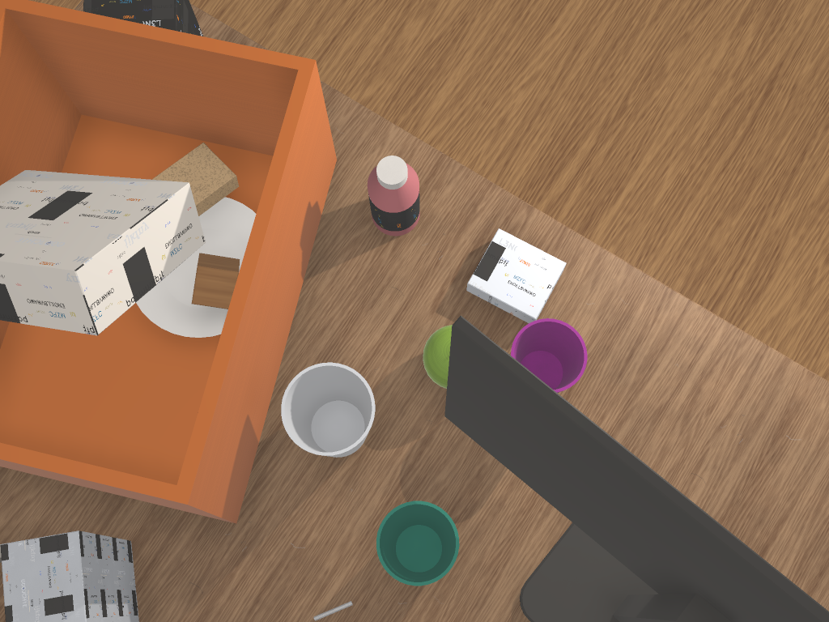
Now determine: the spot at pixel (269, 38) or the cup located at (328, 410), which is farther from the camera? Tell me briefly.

the spot at pixel (269, 38)

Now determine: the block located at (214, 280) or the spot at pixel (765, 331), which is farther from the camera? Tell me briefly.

the spot at pixel (765, 331)

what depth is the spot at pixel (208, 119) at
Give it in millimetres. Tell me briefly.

1093 millimeters from the camera.

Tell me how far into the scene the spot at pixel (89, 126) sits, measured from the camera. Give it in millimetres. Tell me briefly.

Estimated at 1161 millimeters.

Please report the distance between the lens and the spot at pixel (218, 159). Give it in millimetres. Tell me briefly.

Roughly 1111 millimeters.

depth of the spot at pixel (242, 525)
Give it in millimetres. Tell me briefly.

It's about 1048 millimeters away.

